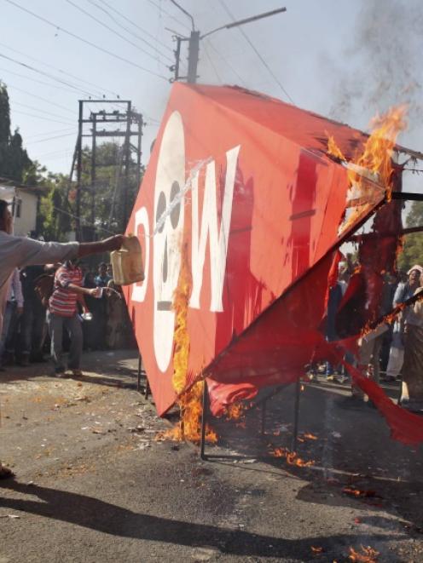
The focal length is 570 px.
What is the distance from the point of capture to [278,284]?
153 inches

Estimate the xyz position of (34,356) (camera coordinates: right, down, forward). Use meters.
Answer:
(-3.14, 1.33, 10.20)

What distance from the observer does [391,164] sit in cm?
357

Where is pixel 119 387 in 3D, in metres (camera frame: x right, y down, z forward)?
(-1.32, 1.53, 8.26)

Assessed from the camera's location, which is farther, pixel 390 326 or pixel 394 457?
pixel 390 326

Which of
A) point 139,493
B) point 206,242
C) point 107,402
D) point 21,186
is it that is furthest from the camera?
point 21,186

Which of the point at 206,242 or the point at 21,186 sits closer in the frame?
the point at 206,242

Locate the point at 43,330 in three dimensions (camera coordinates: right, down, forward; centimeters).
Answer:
(-299, 87, 1025)

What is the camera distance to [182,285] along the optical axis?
216 inches

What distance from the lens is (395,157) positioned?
152 inches

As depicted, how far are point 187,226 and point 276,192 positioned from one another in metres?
1.66

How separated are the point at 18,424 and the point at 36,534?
2703 millimetres

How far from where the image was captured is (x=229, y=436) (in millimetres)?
5855

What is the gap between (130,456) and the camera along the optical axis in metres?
5.04

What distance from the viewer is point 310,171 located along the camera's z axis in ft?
12.2

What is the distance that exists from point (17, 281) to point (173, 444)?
4.78 m

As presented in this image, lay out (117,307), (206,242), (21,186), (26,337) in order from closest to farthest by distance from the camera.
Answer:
1. (206,242)
2. (26,337)
3. (117,307)
4. (21,186)

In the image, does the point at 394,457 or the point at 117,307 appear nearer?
the point at 394,457

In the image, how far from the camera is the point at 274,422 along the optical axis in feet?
21.6

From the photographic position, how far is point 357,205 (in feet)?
10.9

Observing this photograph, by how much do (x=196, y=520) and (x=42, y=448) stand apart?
2.03 metres

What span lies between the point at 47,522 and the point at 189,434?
7.06 feet

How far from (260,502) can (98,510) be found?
1151mm
